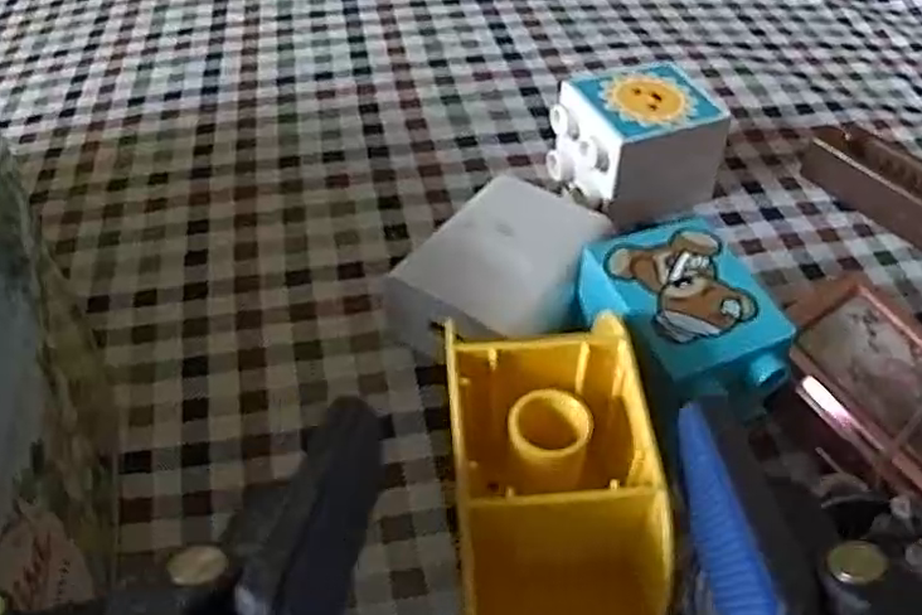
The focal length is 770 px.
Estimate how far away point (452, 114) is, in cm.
25.3
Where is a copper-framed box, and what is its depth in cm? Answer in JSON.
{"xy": [916, 413], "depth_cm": 15.2}
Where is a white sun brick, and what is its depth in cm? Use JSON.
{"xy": [645, 136], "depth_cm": 19.8}
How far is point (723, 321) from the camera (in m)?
0.150
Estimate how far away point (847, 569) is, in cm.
7.4
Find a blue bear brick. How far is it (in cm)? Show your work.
Pixel: (683, 300)
Opposite edges: (602, 240), (785, 369)
Size in the image = sqrt((785 - 602)**2 + (369 - 240)**2) = 224 px
Actual size ~ 4.7 cm
Depth = focal length * actual size / size in the image = 770 * 4.7 / 224 = 16.2 cm
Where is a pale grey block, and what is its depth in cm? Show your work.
Pixel: (500, 262)
Opposite edges: (423, 242), (568, 311)
Size in the image = sqrt((568 - 423)**2 + (311 - 242)**2) = 161 px
Actual size ~ 3.7 cm
Depth = focal length * actual size / size in the image = 770 * 3.7 / 161 = 17.7 cm
